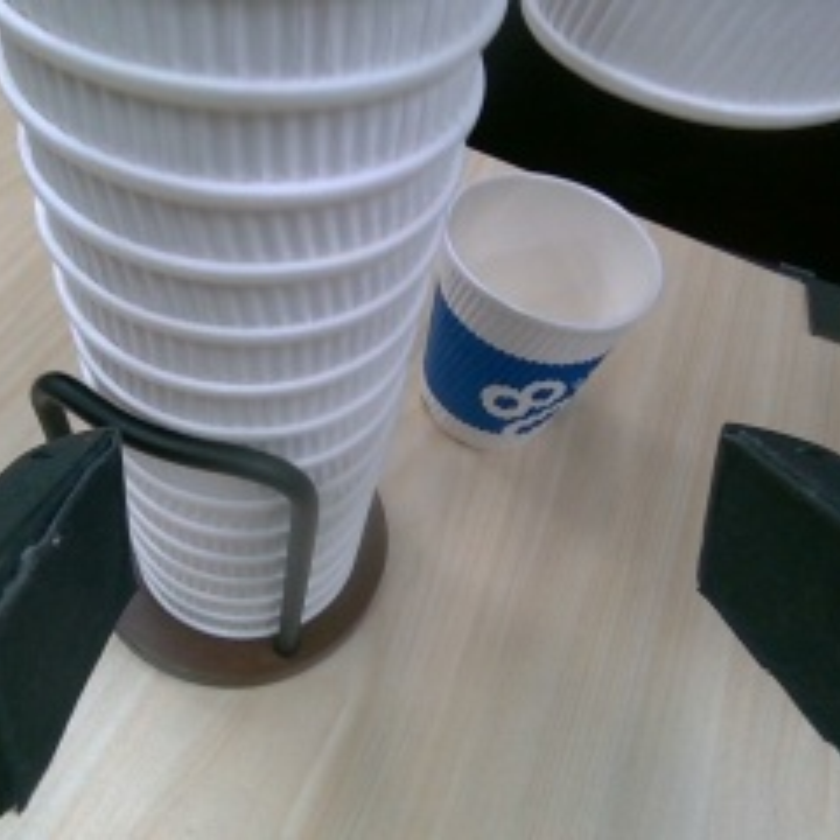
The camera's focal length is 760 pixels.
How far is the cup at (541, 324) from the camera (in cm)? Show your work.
True size: about 10.3 cm
Edge pixels: (520, 443), (566, 185)
Apparent size = sqrt((566 - 520)^2 + (443 - 185)^2) = 262 px
Distance = focal length * true size / apparent size = 760 * 10.3 / 262 = 29.9 cm
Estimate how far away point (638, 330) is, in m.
0.378
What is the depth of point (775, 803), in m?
0.253
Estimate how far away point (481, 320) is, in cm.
26.2
